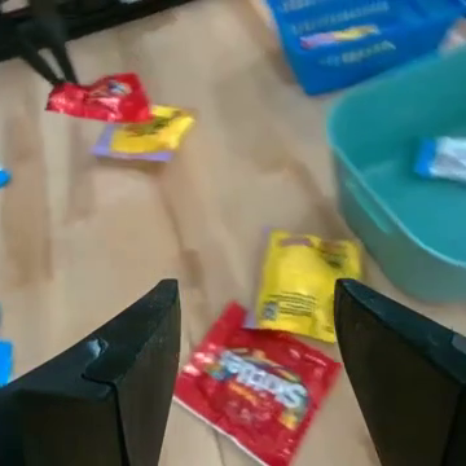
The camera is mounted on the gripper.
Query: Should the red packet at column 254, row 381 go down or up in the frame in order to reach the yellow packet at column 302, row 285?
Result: up
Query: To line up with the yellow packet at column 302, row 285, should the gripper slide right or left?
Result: right
